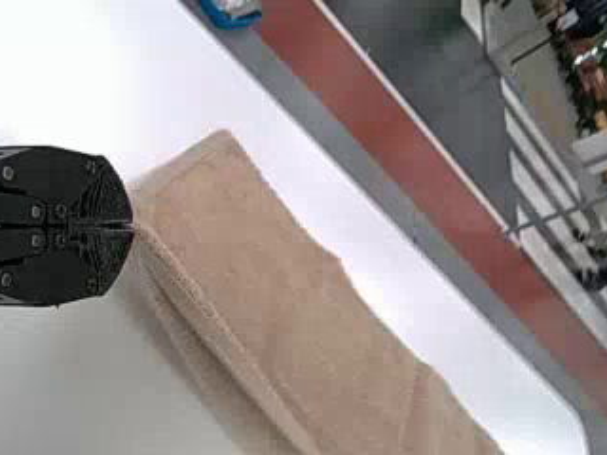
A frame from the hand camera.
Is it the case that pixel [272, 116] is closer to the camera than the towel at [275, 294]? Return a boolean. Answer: false
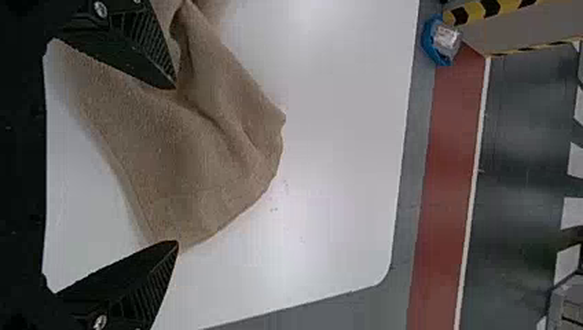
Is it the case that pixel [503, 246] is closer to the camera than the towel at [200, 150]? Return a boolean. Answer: false
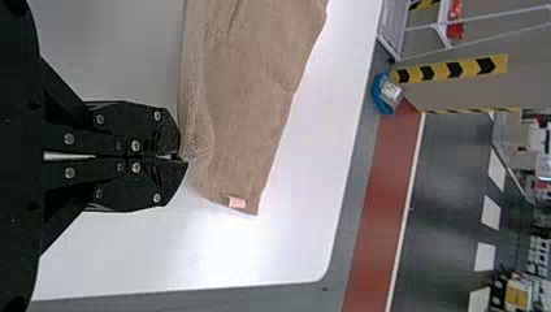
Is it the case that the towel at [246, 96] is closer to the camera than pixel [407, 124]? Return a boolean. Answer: true
